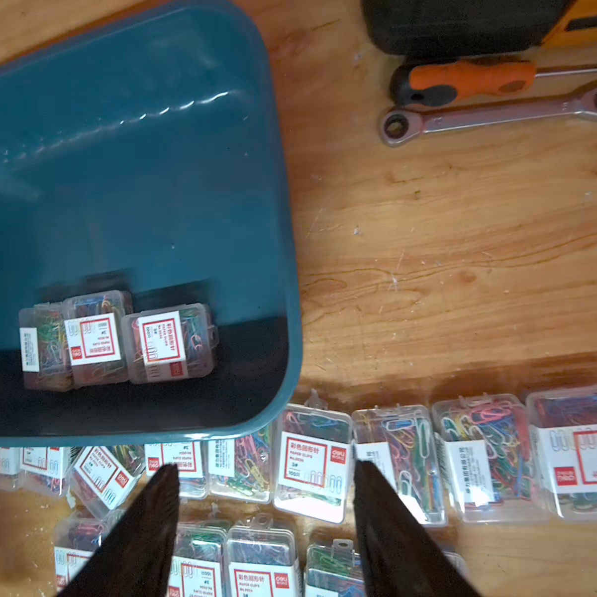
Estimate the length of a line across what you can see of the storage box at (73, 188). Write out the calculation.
Physical span ≈ 25.7 cm
Edges: (57, 45), (103, 445)
Apparent span = √((103 − 57)² + (445 − 45)²) = 403 px
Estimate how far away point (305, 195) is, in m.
0.256
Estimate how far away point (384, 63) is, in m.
0.240
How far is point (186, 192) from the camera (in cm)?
27.6
